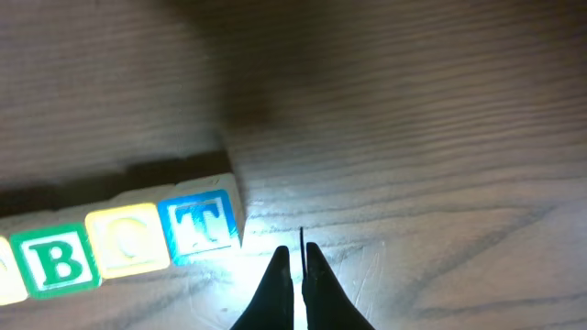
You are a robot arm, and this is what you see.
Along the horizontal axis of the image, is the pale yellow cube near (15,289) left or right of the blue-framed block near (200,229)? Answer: Left
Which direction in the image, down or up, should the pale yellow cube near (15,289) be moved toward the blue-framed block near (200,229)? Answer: Up
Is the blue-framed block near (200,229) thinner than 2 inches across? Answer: Yes
